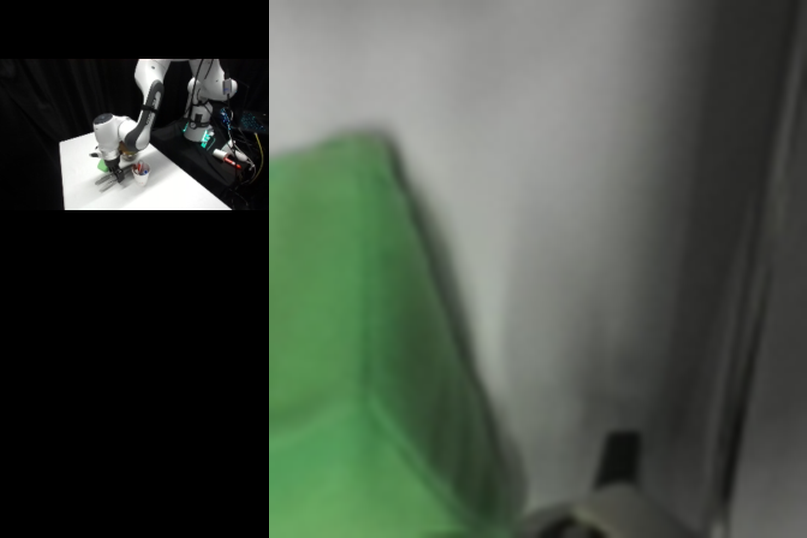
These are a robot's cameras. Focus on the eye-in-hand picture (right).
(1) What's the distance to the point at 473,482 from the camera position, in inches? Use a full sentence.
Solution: The distance between the lens and the point at 473,482 is 6.1 inches.
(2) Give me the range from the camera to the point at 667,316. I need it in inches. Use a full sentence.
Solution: The point at 667,316 lies at roughly 6.4 inches from the camera.
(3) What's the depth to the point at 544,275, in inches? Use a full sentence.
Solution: From where the picture was taken, the point at 544,275 is about 6.5 inches away.
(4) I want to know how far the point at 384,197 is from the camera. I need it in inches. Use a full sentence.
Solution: The camera's distance to the point at 384,197 comes out to 6.1 inches.
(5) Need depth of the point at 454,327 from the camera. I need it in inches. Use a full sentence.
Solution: From the lens, the point at 454,327 is about 6.8 inches away.
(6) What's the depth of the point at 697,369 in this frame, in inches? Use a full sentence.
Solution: In camera coordinates, the point at 697,369 has a depth of 6.4 inches.
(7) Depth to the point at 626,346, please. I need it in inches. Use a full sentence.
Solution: The point at 626,346 is at a depth of 6.5 inches.
